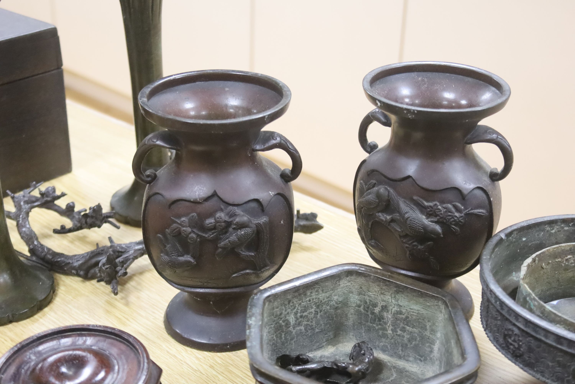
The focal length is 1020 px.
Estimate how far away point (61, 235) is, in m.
1.14
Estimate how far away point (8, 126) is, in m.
1.17
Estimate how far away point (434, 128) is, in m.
0.88
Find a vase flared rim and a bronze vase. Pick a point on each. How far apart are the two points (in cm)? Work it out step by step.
Vase flared rim: at (218, 122), depth ≈ 83.9 cm
Bronze vase: at (215, 199), depth ≈ 87.2 cm
Difference across the image ≈ 6.3 cm
Depth difference = 87.2 - 83.9 = 3.3 cm
Total distance = √(difference across the image² + depth difference²) = √(6.3² + 3.3²) = 7.1 cm
